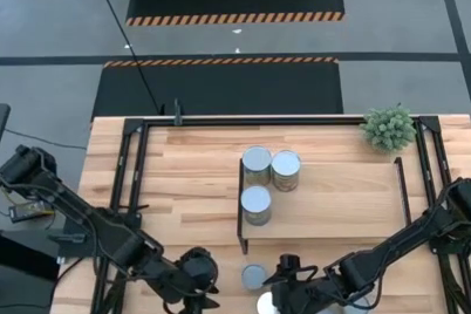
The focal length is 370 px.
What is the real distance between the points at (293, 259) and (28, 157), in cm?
56.6
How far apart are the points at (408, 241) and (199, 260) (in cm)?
41.2
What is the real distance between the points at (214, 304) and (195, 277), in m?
0.106
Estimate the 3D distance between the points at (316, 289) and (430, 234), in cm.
22.3
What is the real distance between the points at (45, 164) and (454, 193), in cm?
75.5
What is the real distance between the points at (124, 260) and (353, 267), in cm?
42.5
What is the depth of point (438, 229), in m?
0.646
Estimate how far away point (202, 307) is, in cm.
74.2
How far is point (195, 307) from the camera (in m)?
0.733
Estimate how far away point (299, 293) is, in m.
0.695
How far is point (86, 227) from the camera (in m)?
0.674
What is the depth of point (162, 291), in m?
0.656
